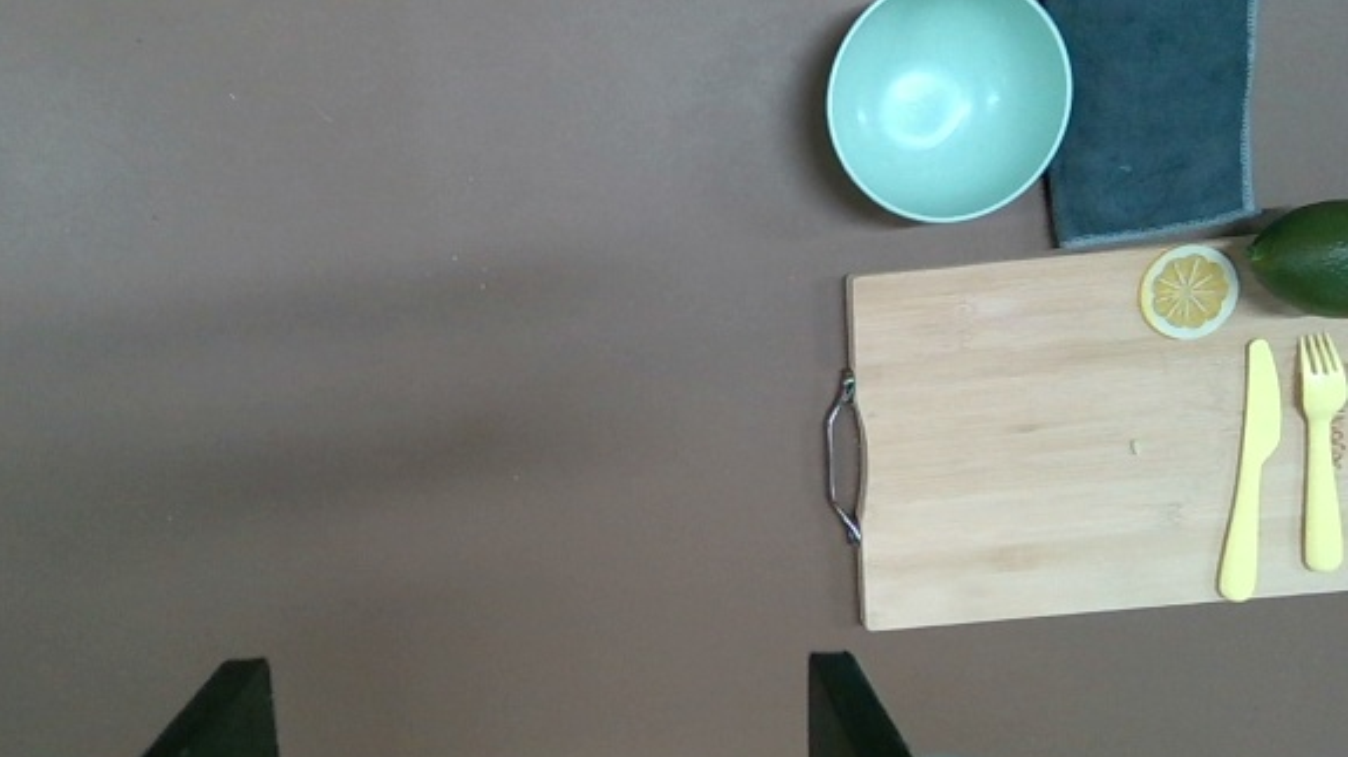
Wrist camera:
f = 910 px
Is a leftward sweep from the image centre the one that risks meeting the green bowl at (950, 87)? no
If the green bowl at (950, 87) swapped spots with whatever lies at the centre of the frame, would the green bowl at (950, 87) head right or left? left
